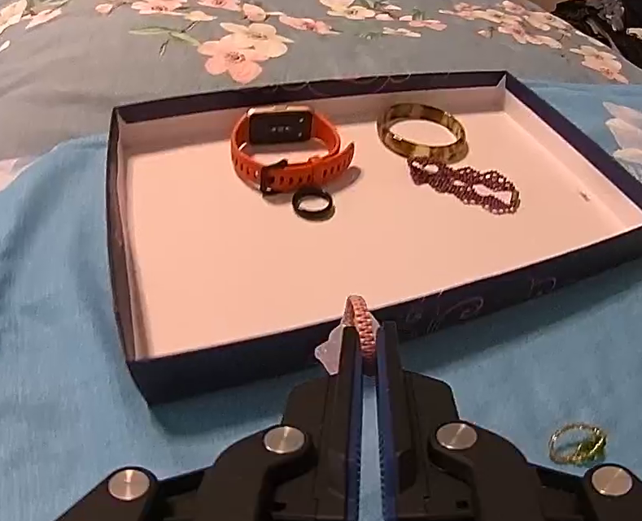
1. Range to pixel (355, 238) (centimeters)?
26.1 cm
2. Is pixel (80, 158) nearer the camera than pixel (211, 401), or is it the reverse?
Pixel (211, 401)
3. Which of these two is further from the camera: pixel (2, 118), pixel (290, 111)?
Pixel (2, 118)
